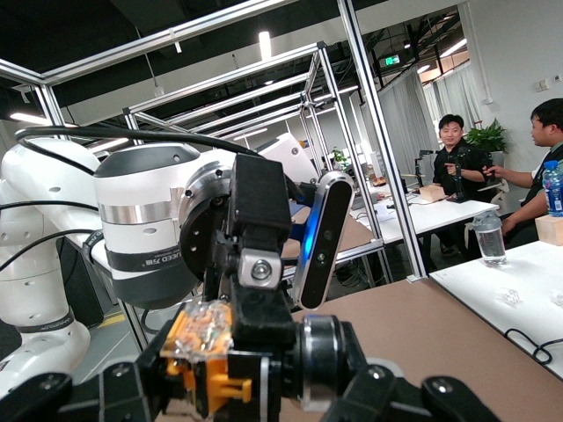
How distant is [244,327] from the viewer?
12.0cm

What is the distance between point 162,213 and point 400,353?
0.873 m

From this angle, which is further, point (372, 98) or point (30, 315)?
point (372, 98)

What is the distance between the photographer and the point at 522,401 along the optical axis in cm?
66.9

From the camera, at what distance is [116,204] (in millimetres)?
269

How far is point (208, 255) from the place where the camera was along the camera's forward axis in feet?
0.692

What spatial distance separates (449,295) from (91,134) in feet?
3.894

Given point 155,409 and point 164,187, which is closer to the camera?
point 155,409

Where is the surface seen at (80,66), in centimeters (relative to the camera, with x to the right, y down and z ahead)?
(-75.1, -54.0, 124.5)

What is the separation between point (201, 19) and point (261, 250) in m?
1.340

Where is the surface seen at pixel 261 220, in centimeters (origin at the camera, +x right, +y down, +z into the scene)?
(-0.9, 0.3, 14.3)

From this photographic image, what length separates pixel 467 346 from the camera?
2.872ft

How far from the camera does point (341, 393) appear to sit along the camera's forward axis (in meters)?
0.120

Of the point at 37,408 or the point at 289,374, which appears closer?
the point at 37,408

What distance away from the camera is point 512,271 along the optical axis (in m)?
1.179

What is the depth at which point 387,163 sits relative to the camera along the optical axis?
132.0 cm

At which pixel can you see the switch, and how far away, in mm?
(208, 352), 115 mm

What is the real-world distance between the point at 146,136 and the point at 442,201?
8.957 ft
